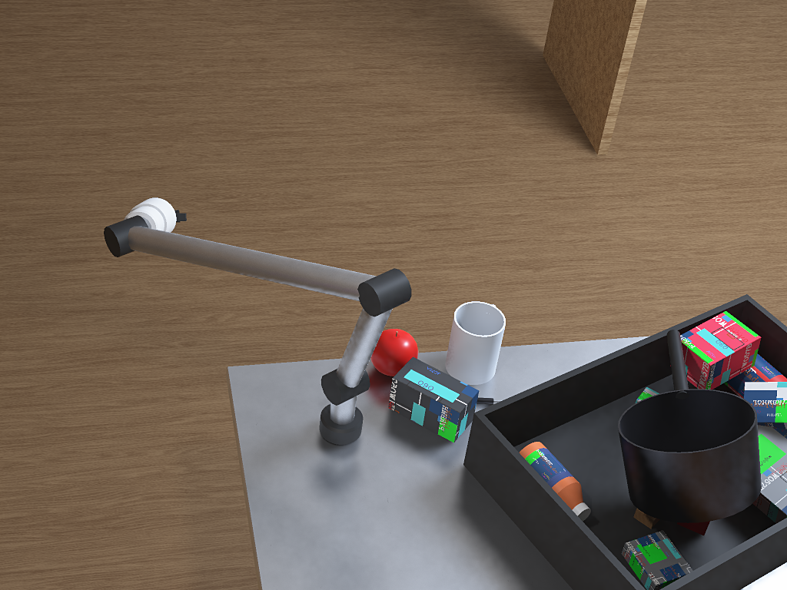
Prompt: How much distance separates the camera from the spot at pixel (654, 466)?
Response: 1.81 m.

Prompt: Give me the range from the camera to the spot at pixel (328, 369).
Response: 2.15 m.

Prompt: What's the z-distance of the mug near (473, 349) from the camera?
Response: 2.11 m.

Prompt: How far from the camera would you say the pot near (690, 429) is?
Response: 1.97 m.

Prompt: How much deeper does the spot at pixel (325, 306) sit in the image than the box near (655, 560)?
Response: 1.36 m.

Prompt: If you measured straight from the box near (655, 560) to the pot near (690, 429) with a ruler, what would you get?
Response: 0.22 m.

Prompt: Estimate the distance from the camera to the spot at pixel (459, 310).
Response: 2.14 m.

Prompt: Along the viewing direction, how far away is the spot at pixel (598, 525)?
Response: 1.95 m.

